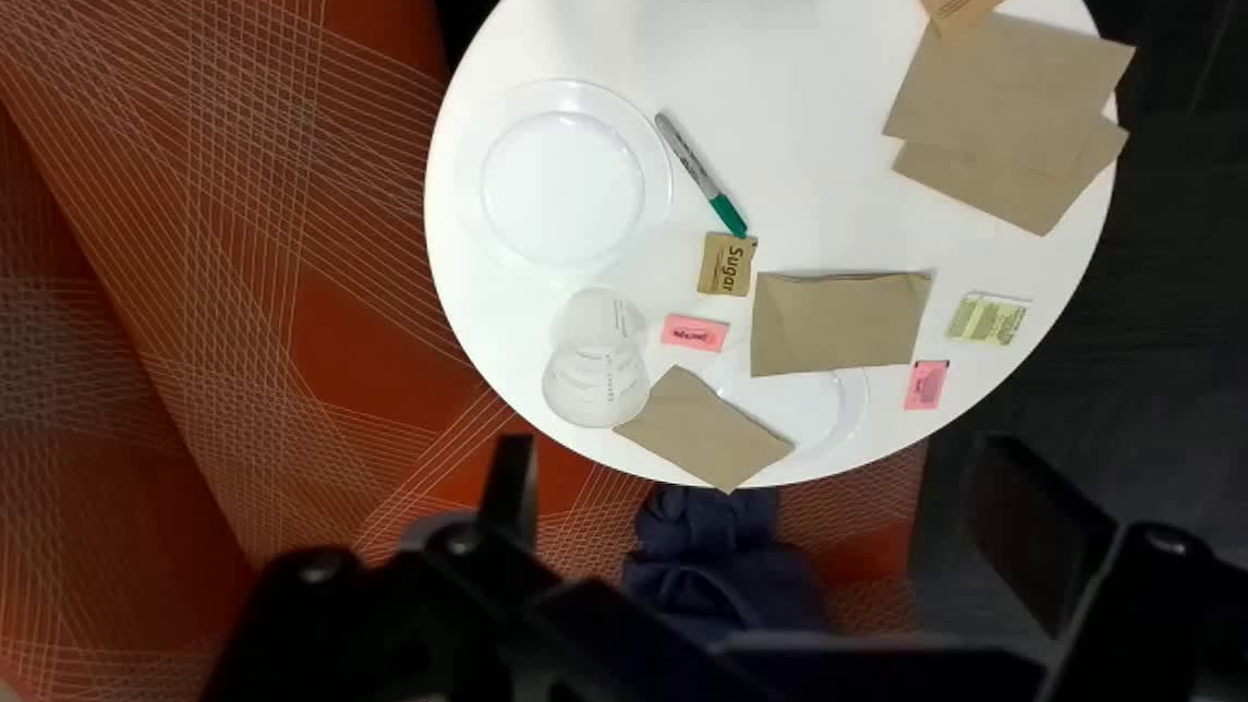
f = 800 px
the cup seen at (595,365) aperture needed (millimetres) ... 85
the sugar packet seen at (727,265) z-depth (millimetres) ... 740
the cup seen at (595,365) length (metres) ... 0.123
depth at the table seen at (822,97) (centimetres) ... 65.0
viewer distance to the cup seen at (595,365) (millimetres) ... 706
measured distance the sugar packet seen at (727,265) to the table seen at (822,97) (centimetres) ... 16.6
